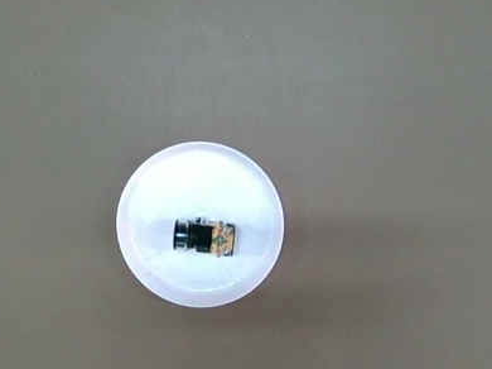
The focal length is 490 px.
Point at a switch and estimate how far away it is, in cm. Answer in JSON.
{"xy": [203, 234], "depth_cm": 52.6}
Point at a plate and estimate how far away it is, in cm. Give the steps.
Position in the image: (198, 283)
Opposite edges: (116, 224), (284, 224)
Size in pixels = 284 - 116 = 168 px
Actual size ≈ 18.7 cm
Depth = focal length * actual size / size in pixels = 490 * 18.7 / 168 = 54.5 cm
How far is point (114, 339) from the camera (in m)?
0.59
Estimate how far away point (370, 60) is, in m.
0.52
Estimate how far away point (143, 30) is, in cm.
52.3
